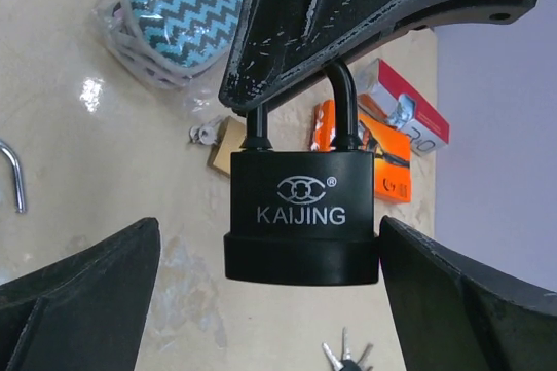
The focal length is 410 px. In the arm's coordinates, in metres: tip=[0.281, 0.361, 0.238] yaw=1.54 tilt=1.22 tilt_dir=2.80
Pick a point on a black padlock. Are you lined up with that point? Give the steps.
Black padlock: pixel (301, 212)
Going straight down, the gripper lands at: (268, 226)
Offset right in the image ≈ 0.002 m
Offset up in the image ≈ 0.004 m
Image right, in the arm's axes = (cos(yaw), sin(yaw)) = (cos(1.54), sin(1.54)) = (0.031, 1.000)
Image up, in the arm's axes = (-sin(yaw), cos(yaw)) = (-1.000, 0.031)
Move = offset right × image right + offset up × image up = 0.002 × (0.031, 1.000) + 0.004 × (-1.000, 0.031) = (-0.004, 0.002) m
Goal = tip + move = (0.281, 0.361) + (-0.004, 0.002) = (0.277, 0.363) m
Distance to move = √((-0.004)² + 0.002²) = 0.004 m
Lined up (within 0.02 m)? 0.004 < 0.02, so yes
